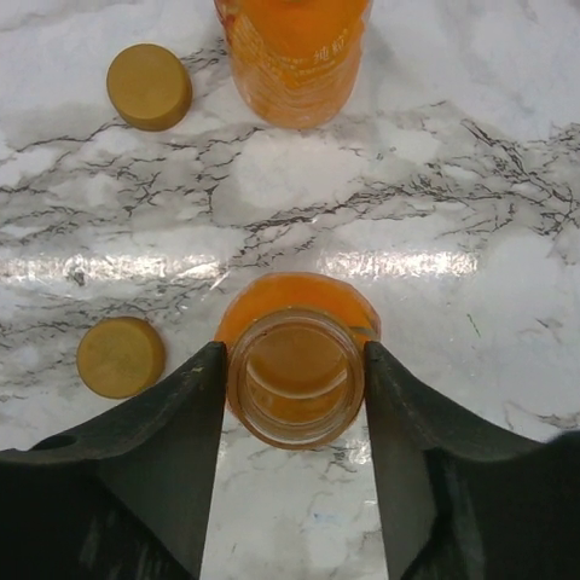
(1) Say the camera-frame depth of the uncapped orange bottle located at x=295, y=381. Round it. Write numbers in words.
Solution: fifteen centimetres
